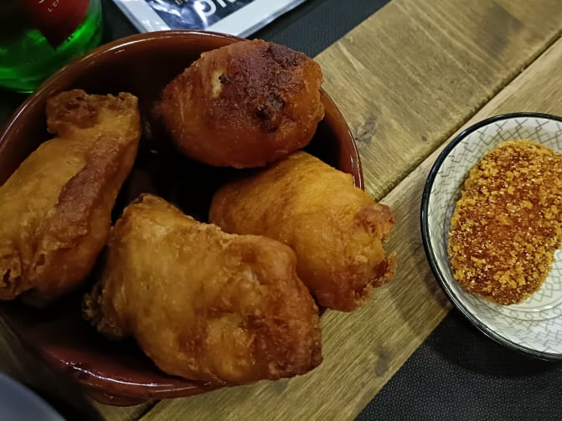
Input: Straight-line distance, the golden fried food seen at x=203, y=298 to the breaded croquette seen at x=512, y=221? Reply in plain English.
Output: Measured in 3D, the distance from the golden fried food seen at x=203, y=298 to the breaded croquette seen at x=512, y=221 is 184 millimetres.
Input: What distance separates the golden fried food seen at x=203, y=298 from the camera? Reply in plain English.
Output: The distance from the camera to the golden fried food seen at x=203, y=298 is 318 millimetres.
Input: In this picture, how far from the camera is the breaded croquette? Reply in plain English.
Output: As far as I can tell, the breaded croquette is 441 millimetres from the camera.
